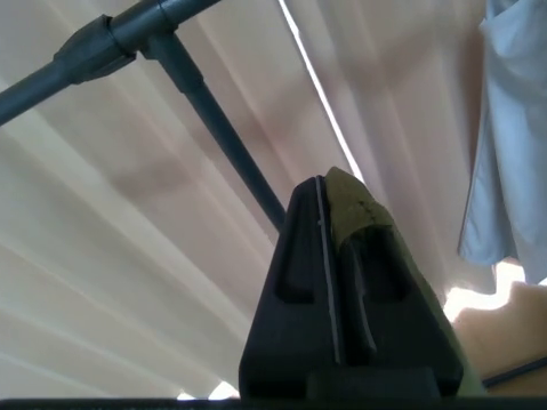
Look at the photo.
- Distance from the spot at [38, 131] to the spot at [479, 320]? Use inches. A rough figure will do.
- about 46 inches
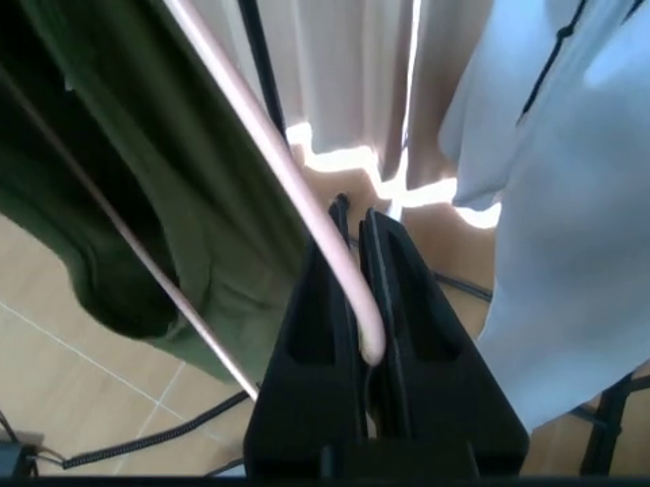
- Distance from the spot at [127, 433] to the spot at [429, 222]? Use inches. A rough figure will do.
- about 34 inches
